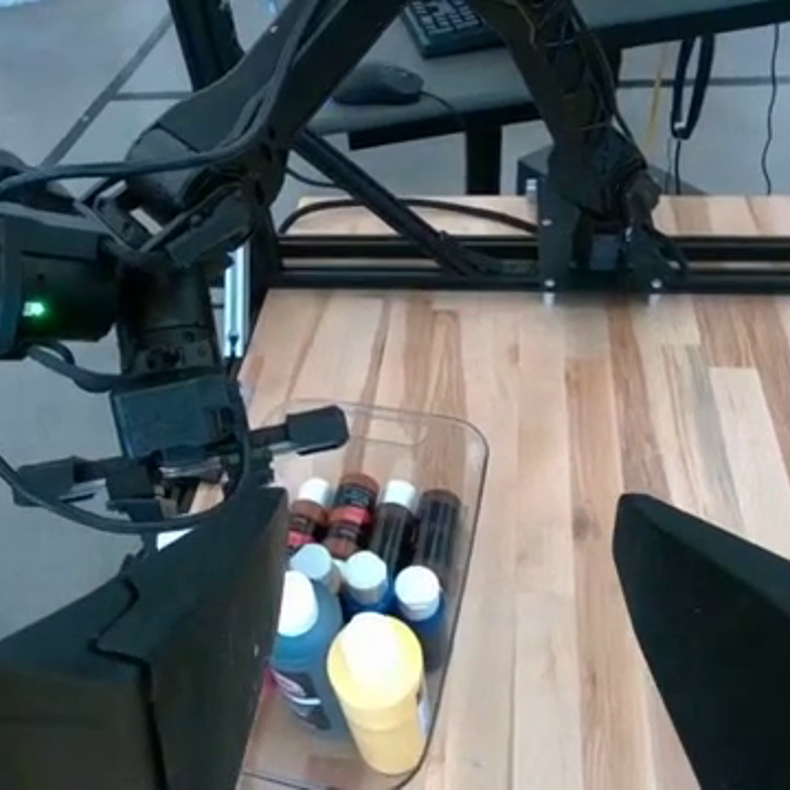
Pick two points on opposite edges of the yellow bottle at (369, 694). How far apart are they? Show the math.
True size ~ 4.3 cm
Edges: (338, 699), (423, 687)
Size in the image = sqrt((423 - 338)**2 + (699 - 687)**2) = 86 px
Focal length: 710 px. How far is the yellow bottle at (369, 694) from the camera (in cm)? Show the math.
Distance = focal length * true size / size in the image = 710 * 4.3 / 86 = 35.5 cm
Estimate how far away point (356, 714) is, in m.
0.363
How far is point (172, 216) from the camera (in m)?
0.402
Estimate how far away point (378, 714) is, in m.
0.359
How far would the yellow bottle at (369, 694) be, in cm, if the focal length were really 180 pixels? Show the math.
Distance = focal length * true size / size in the image = 180 * 4.3 / 86 = 9.0 cm
